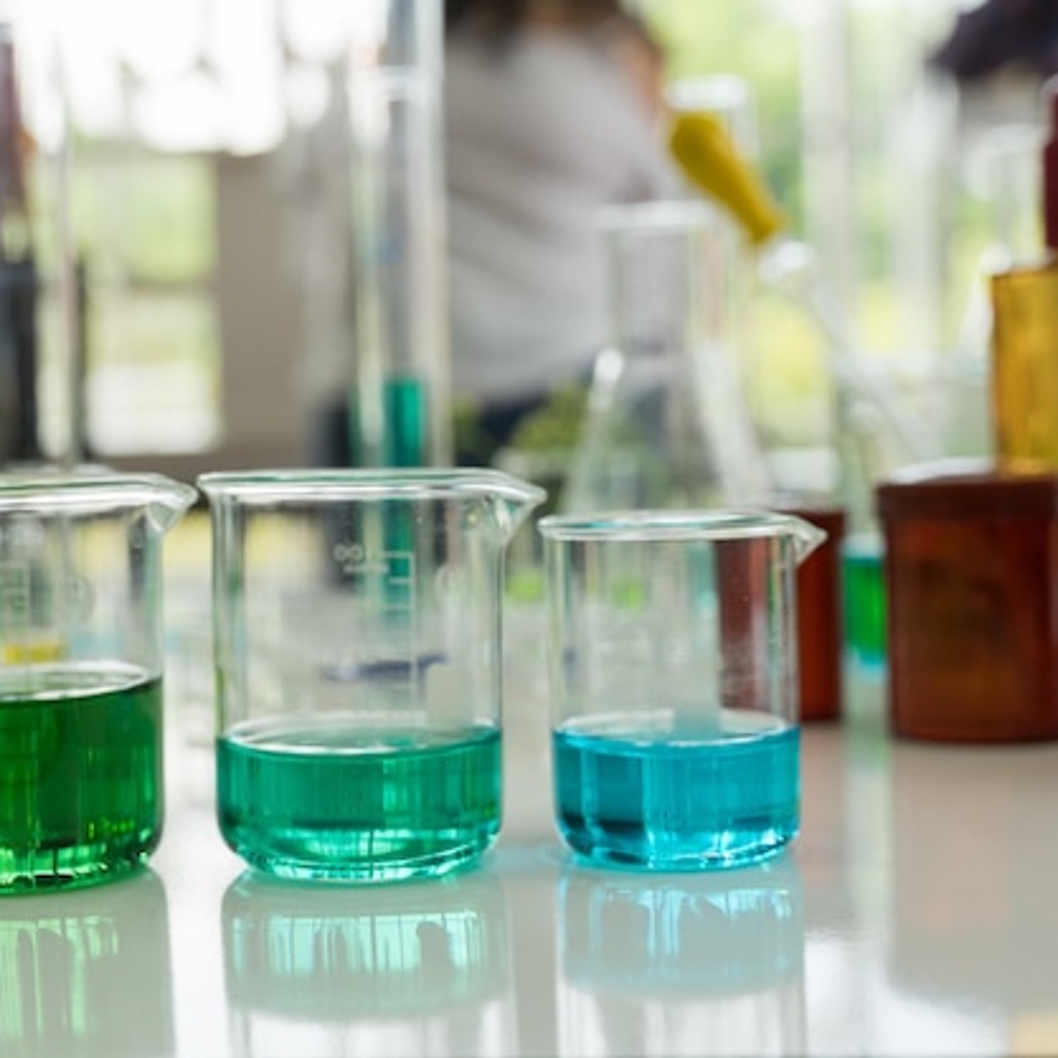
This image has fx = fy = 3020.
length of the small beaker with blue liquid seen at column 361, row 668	2.9 inches
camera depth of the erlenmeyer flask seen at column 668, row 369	29.3 inches
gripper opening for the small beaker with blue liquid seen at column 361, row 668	2.0 inches
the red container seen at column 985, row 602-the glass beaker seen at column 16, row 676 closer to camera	The glass beaker
